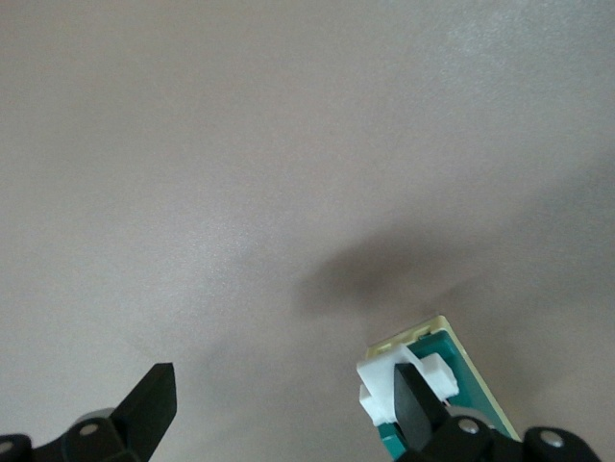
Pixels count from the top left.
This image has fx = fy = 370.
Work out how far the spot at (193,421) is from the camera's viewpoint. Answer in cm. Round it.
It's roughly 24 centimetres from the lens.
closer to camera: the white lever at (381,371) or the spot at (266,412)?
The white lever at (381,371) is closer to the camera.
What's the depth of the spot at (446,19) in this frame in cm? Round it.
Roughly 16 centimetres.
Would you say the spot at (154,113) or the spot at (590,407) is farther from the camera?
It would be the spot at (154,113).
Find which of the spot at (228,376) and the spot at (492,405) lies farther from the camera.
It's the spot at (228,376).
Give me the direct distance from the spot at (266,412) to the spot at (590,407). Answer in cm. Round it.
About 17 centimetres apart.
